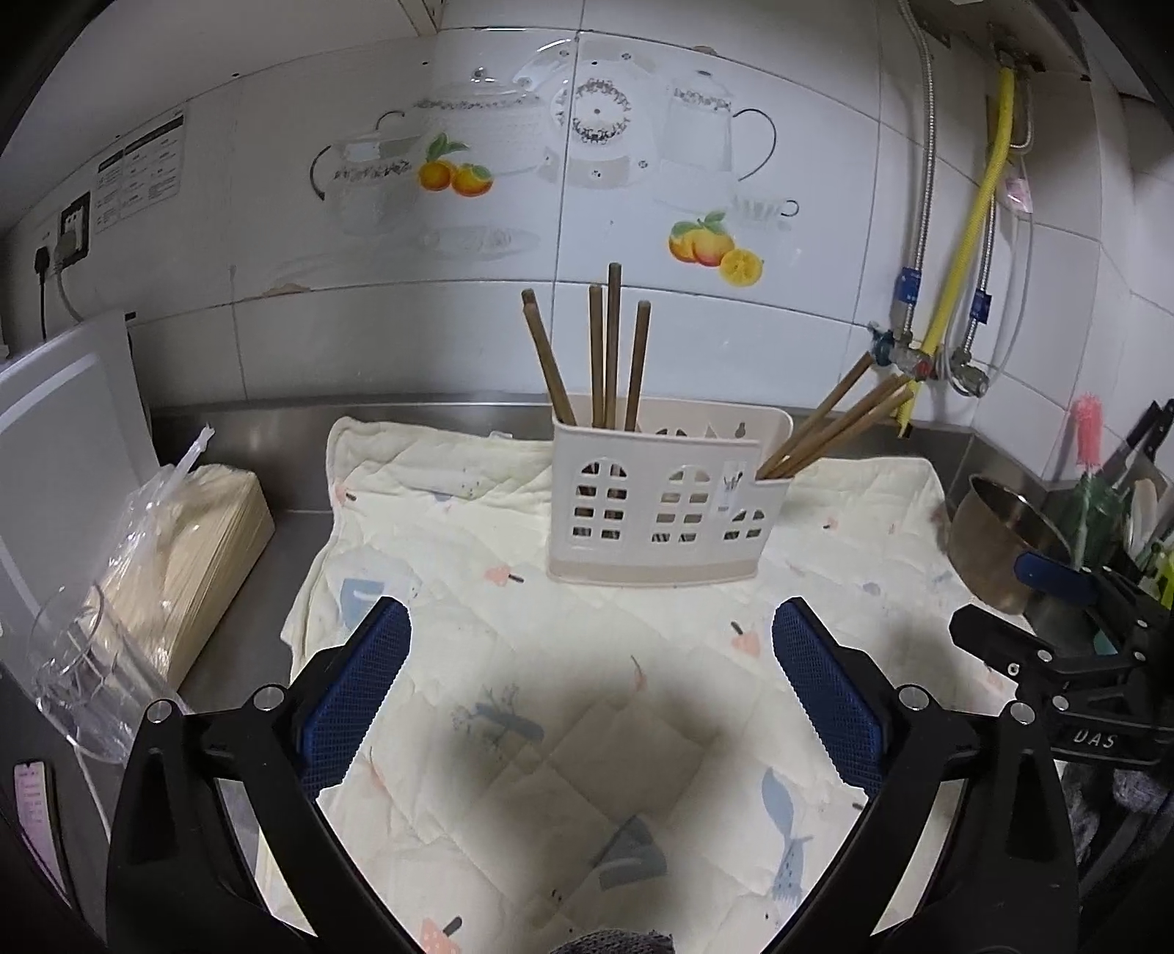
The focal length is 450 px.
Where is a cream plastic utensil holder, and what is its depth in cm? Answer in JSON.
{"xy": [662, 505], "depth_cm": 33.5}
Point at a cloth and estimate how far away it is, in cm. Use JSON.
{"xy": [572, 763], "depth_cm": 23.3}
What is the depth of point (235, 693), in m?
0.227
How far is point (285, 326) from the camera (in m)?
0.350
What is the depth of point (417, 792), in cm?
19.9
